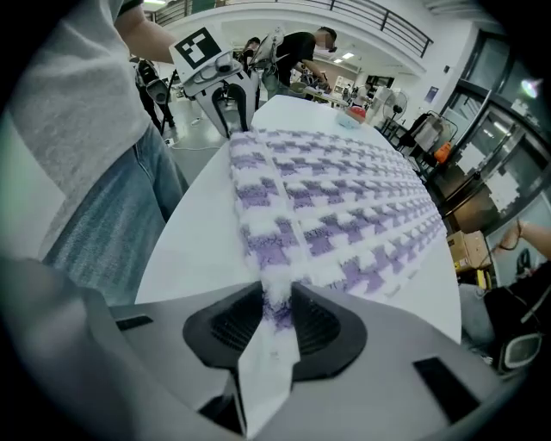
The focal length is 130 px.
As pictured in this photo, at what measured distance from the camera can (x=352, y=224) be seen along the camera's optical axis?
15.6 centimetres

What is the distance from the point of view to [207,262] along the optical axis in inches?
4.63

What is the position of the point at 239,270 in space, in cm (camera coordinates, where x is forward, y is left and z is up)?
(11.8, 3.1, -4.8)

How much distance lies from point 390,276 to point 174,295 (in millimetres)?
243

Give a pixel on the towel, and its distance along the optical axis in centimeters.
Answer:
(336, 207), 16.7 centimeters

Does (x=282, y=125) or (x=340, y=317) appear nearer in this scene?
(x=340, y=317)

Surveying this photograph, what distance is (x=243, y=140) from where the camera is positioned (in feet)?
0.668

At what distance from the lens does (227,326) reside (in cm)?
6.3

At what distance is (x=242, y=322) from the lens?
0.076 meters

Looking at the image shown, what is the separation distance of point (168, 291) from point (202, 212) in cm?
9.3

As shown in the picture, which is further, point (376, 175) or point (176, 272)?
point (376, 175)

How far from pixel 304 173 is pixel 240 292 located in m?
0.180

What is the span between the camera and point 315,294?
0.279 ft

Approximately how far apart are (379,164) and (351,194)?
0.704 ft

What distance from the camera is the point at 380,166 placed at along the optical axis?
27.1 cm

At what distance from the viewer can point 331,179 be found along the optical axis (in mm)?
197

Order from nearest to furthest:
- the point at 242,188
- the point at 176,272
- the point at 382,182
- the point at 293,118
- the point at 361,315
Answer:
the point at 361,315 → the point at 176,272 → the point at 242,188 → the point at 382,182 → the point at 293,118

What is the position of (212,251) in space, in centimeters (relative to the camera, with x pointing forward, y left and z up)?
(12.3, 6.1, -3.2)
